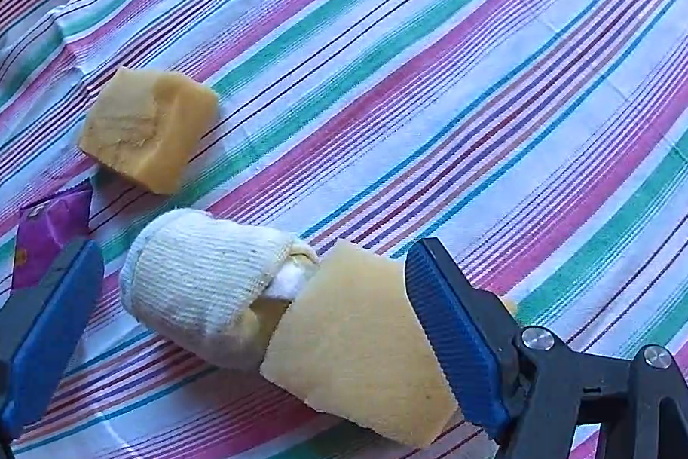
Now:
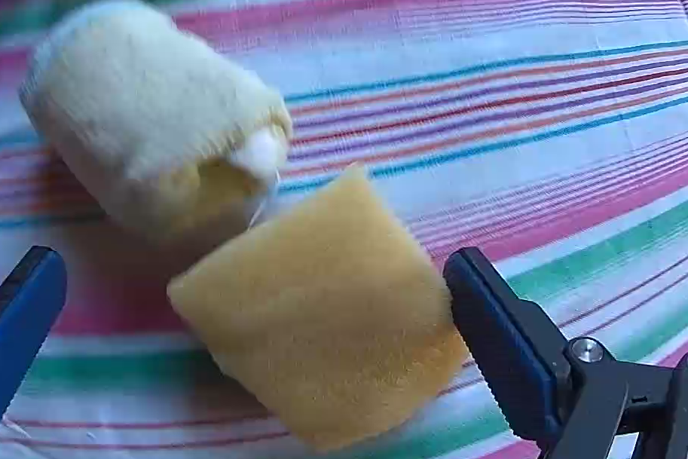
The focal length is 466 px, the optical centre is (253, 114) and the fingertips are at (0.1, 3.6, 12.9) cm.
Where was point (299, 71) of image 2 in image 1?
[315, 202]
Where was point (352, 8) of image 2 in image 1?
[336, 132]
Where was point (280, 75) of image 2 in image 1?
[302, 212]
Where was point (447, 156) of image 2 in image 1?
[454, 208]
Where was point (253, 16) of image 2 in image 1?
[266, 177]
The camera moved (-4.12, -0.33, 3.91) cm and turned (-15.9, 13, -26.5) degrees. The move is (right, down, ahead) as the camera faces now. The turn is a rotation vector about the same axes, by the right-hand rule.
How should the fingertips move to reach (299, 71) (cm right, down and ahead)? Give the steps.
In image 1: (315, 202)
Lens distortion: small
With the camera's turn undone = (315, 202) rotated by (15.9, -13, 26.5) degrees = (196, 70)
Disparity in x = 196 − 299 = -103 px
Pixels from centre = 196 − 253 = -57 px
Depth = (focal length × move right − pixels from centre × move ahead) ÷ disparity = (466 × (-4.12) − (-57) × 3.91) ÷ (-103) = (-1919.92 − (-222.87)) ÷ (-103) = -1697.05 ÷ (-103) = 16.5 cm
Right of the camera = (x − centre x) × depth ÷ focal length = (299 − 253) × 16.5 ÷ 466 = 1.6 cm
Down from the camera = (y − centre y) × depth ÷ focal length = (71 − 114) × 16.5 ÷ 466 = -1.5 cm
Offset = (right, down, depth) − fingertips = (1.6, -1.5, 16.5) − (0.1, 3.6, 12.9) = (1.5, -5.1, 3.6) cm
Between the fingers? no
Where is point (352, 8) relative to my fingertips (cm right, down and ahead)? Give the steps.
In image 1: (336, 132)
Lens distortion: small
With the camera's turn undone = (336, 132) rotated by (15.9, -13, 26.5) degrees = (246, 17)
Disparity in x = 246 − 352 = -106 px
Pixels from centre = 246 − 253 = -7 px
Depth = (focal length × move right − pixels from centre × move ahead) ÷ disparity = (466 × (-4.12) − (-7) × 3.91) ÷ (-106) = (-1919.92 − (-27.37)) ÷ (-106) = -1892.55 ÷ (-106) = 17.9 cm
Right of the camera ≈ 3.9 cm
Down from the camera ≈ -4.2 cm
Offset = (right, down, depth) − fingertips = (3.9, -4.2, 17.9) − (0.1, 3.6, 12.9) = (3.8, -7.8, 5.0) cm
Between the fingers? no
